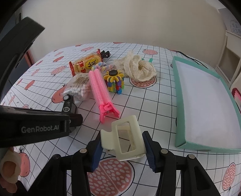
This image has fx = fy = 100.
depth of the spot at (154, 166)
[cm]
It's roughly 5.9 centimeters from the lens.

Is it the case that the spot at (84, 26) is closer to the camera than the open teal box at (180, 97)? True or false?
False.

please estimate depth for the car at (106, 54)
[cm]
Its depth is about 31.7 centimeters.

What's the distance from my viewpoint to the spot at (144, 171)? [cm]
Depth: 9.6 centimeters.

